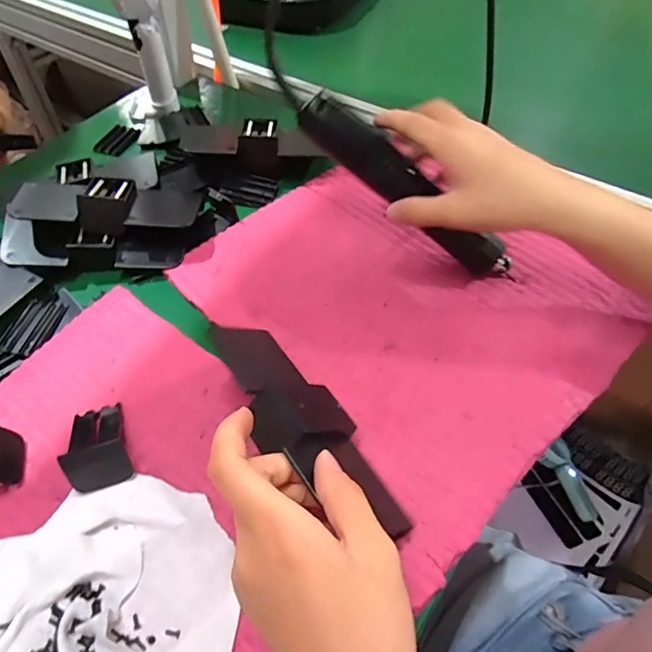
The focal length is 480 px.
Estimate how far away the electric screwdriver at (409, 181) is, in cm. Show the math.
Edge pixels: (305, 103), (508, 271)
Actual size across the view: about 21.4 cm
Size in the image = sqrt((508 - 305)^2 + (271 - 103)^2) = 264 px
Depth = focal length * actual size / size in the image = 480 * 21.4 / 264 = 38.9 cm
